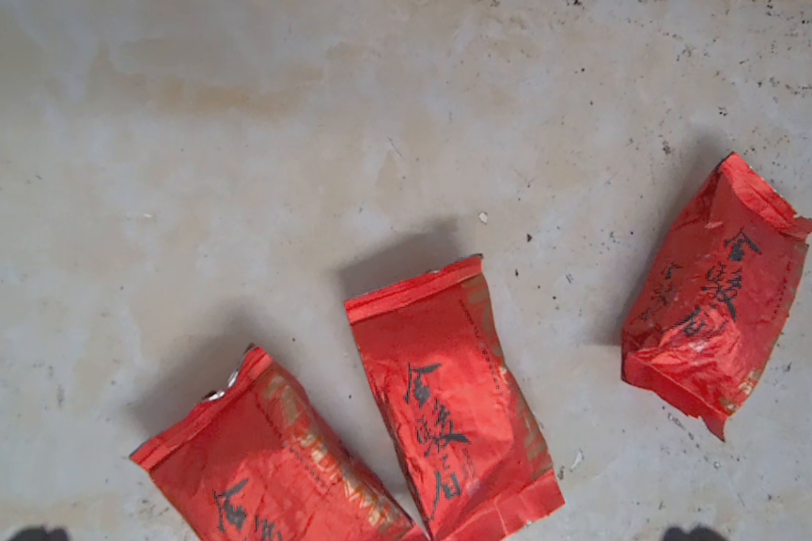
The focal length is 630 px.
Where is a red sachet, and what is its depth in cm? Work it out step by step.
Pixel: (460, 420)
Edges: (410, 280), (502, 538)
Apparent span = sqrt((502 - 410)^2 + (538 - 280)^2) = 274 px
Actual span ≈ 9.9 cm
Depth = focal length * actual span / apparent span = 630 * 9.9 / 274 = 22.8 cm
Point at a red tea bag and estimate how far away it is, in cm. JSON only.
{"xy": [297, 517], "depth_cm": 20.9}
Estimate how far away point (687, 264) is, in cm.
25.0
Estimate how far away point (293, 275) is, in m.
0.23
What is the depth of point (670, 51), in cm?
27.5
